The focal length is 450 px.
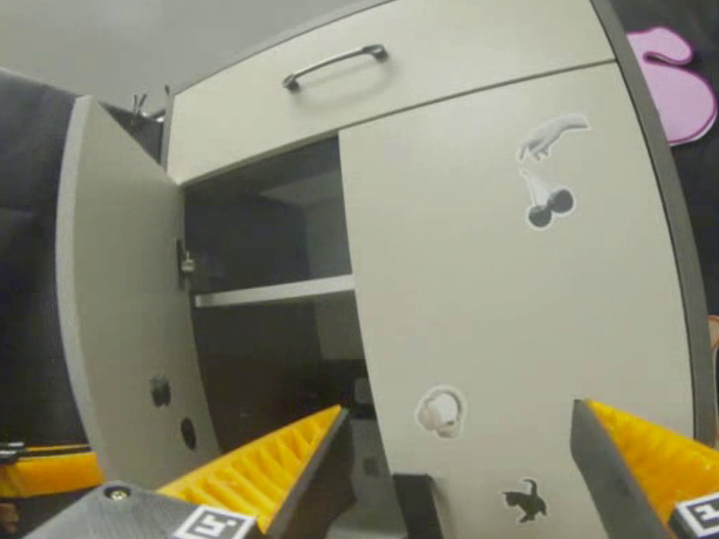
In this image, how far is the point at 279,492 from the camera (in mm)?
101

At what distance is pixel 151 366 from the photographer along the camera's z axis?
40.3 cm

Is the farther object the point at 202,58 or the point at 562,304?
the point at 202,58

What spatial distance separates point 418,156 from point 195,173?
278 mm

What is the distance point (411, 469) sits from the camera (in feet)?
1.088

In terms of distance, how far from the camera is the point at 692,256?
23.9 cm

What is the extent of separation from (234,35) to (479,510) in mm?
2323

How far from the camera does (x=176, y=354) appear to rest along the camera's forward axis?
44.5 centimetres

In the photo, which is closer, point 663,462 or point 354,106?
point 663,462

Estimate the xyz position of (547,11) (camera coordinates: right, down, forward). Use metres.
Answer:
(0.158, -0.261, 0.306)

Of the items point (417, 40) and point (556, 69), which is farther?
point (417, 40)

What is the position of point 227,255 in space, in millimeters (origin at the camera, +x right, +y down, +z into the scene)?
(-174, -18, 563)

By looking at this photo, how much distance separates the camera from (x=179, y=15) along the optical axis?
173.0 cm

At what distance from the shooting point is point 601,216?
273 mm

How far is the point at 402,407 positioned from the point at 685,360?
217 millimetres

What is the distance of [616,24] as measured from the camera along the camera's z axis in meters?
0.274

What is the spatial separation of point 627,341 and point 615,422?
0.579 ft

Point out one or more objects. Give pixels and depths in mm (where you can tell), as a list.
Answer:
- drawer (393, 63): 376 mm
- shelf (272, 290)
